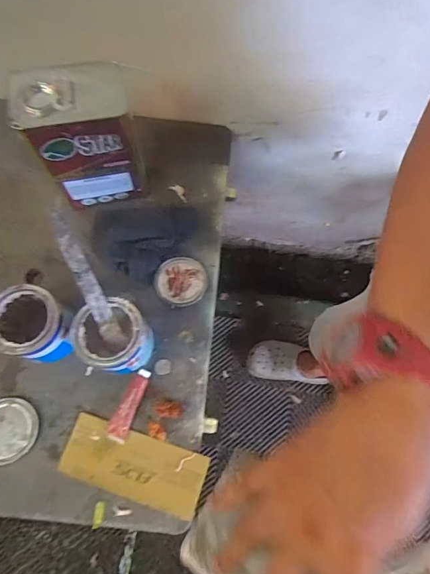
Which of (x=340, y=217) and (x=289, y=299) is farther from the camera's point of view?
(x=289, y=299)

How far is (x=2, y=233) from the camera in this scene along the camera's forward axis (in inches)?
30.77

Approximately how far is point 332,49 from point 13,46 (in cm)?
59.1

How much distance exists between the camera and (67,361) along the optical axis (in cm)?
72.2

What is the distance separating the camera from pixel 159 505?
0.658 metres

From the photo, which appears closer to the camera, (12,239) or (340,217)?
(12,239)

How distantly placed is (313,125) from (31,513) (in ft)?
2.870

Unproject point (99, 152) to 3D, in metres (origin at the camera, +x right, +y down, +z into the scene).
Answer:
(-0.184, -0.215, 0.645)

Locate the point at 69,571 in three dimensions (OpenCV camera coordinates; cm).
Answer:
(-40.5, 79.5, 117.9)

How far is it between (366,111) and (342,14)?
20.9cm

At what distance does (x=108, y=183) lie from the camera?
74.2 cm

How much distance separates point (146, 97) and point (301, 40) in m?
0.359

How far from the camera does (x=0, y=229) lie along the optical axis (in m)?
0.784

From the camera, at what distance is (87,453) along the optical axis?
672 mm

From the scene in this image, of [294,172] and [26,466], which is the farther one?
[294,172]

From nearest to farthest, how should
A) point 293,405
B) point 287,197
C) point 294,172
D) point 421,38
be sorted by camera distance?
point 421,38, point 294,172, point 287,197, point 293,405

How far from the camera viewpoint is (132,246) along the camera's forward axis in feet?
2.475

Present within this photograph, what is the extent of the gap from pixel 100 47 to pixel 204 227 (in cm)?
39.3

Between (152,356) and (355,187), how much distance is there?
27.77 inches

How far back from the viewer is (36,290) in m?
0.643

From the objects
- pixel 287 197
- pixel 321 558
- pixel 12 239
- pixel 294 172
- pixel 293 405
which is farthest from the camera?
pixel 293 405

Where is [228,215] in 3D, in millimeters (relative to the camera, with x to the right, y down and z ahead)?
(44, -236, 1311)

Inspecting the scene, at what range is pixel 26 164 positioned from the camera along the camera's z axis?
0.812 metres
